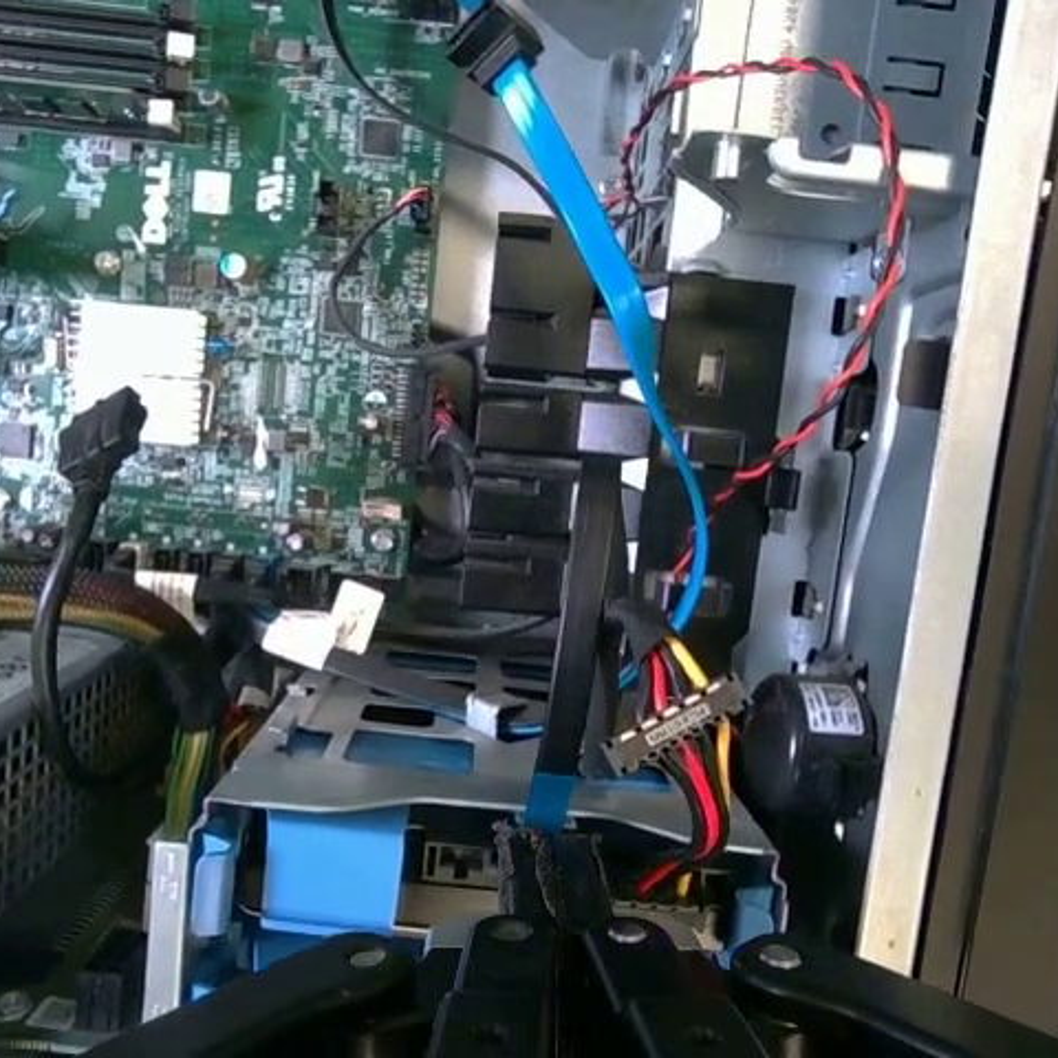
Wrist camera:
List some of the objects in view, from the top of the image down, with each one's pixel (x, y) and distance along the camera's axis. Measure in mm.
- silver heatsink: [157, 351]; 280 mm
- black power connector: [104, 435]; 221 mm
- black round speaker: [807, 746]; 177 mm
- black power connector: [640, 746]; 129 mm

